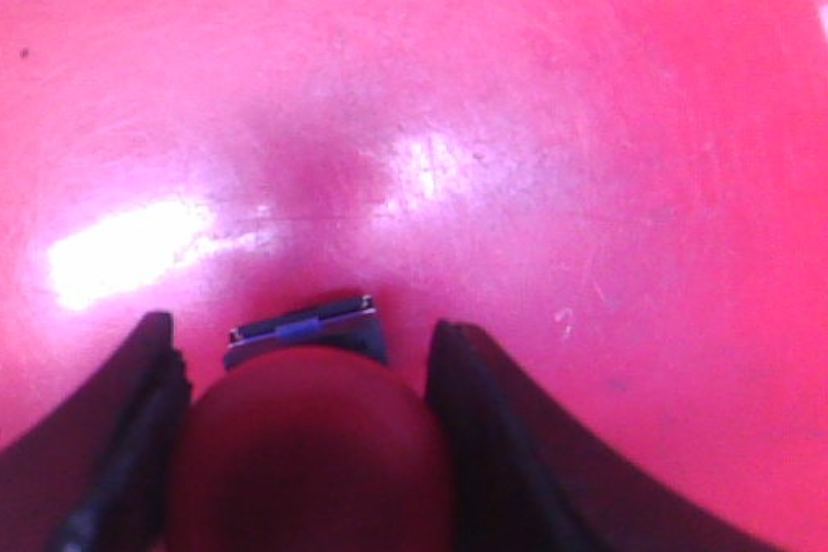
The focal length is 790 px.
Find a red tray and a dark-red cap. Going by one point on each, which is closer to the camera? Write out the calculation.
Red tray: at (366, 38), depth ≈ 17.5 cm
Dark-red cap: at (312, 491), depth ≈ 9.9 cm
Compare the depths: 9.9 < 17.5
Answer: dark-red cap
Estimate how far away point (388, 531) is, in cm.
9.8
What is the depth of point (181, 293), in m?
0.174
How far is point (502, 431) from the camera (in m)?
0.091
